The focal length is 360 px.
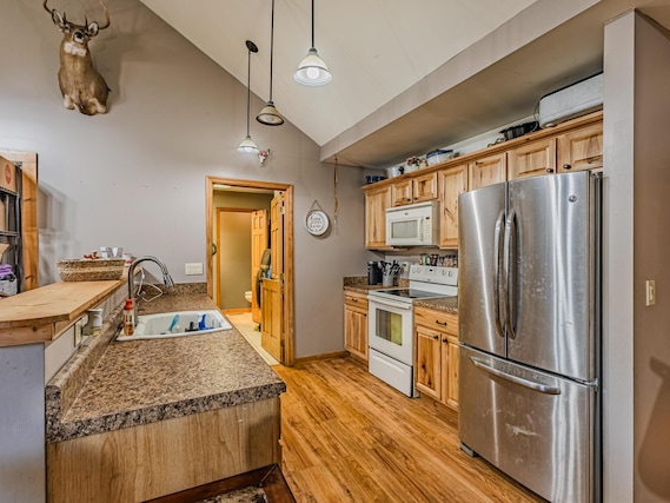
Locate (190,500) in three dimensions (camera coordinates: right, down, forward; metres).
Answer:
(-0.38, 0.66, 0.97)

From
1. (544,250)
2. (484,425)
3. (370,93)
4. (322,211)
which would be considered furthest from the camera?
(322,211)

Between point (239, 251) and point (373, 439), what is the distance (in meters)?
5.51

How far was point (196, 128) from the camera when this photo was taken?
139 inches

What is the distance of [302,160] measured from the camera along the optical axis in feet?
13.3

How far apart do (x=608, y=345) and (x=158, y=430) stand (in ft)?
6.05

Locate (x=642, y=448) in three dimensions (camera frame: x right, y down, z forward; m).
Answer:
(1.37, 0.87, 1.57)

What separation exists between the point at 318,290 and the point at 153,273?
169cm

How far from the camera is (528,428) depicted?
187 centimetres

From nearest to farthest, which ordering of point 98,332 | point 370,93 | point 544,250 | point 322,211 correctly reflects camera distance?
1. point 98,332
2. point 544,250
3. point 370,93
4. point 322,211

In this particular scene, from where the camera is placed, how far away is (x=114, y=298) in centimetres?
204

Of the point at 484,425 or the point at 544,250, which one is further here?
the point at 484,425

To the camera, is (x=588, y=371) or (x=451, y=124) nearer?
(x=588, y=371)

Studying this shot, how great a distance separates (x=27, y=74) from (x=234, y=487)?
11.7 ft

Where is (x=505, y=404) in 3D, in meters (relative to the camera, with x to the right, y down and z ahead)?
(0.95, 0.85, 1.98)

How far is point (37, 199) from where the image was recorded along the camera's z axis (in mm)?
2960

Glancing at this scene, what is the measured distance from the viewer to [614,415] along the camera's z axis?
1.60 metres

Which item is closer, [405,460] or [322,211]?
[405,460]

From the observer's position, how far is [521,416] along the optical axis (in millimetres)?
1904

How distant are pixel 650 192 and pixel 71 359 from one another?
237 cm

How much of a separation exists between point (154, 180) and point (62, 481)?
9.56ft

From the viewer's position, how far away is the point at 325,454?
7.71 ft

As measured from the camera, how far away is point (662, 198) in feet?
5.47
